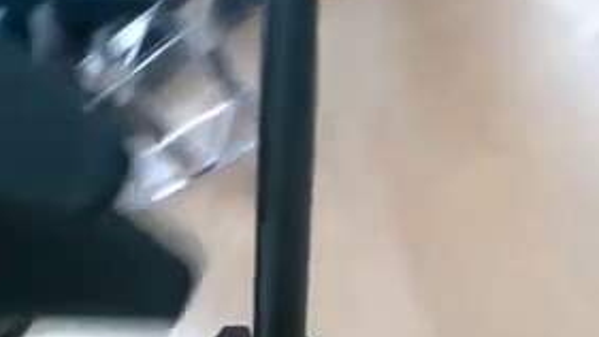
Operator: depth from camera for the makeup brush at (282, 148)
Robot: around 0.079 metres
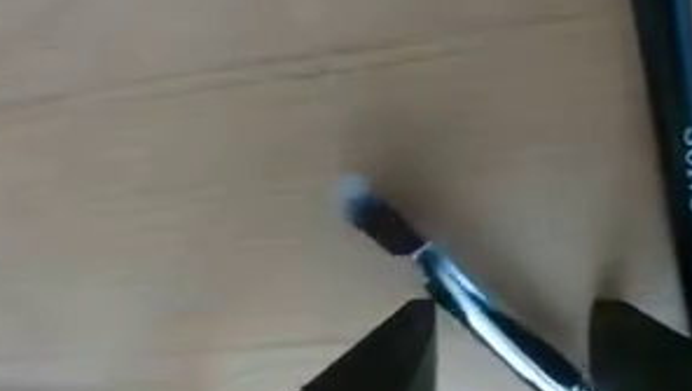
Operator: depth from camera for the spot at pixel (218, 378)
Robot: around 0.134 metres
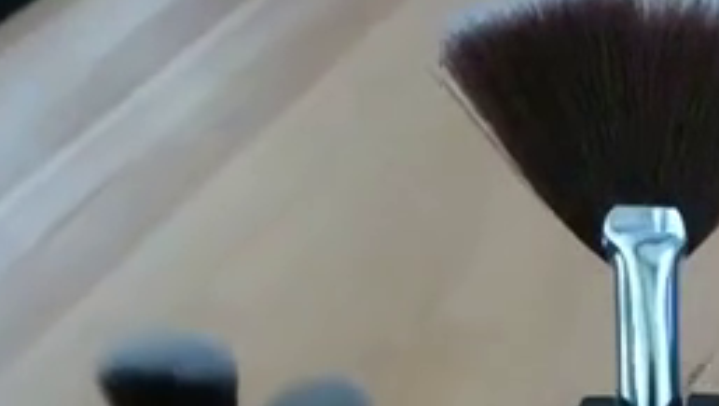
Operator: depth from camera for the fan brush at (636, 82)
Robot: around 0.111 metres
